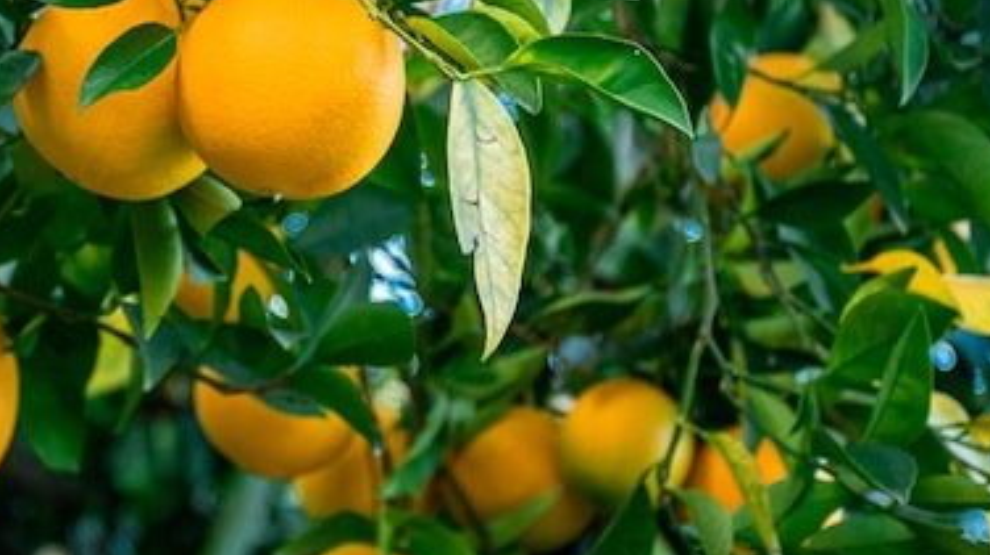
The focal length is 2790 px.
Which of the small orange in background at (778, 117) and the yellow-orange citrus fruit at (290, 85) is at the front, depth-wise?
the yellow-orange citrus fruit
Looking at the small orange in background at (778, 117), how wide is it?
about 0.07 m
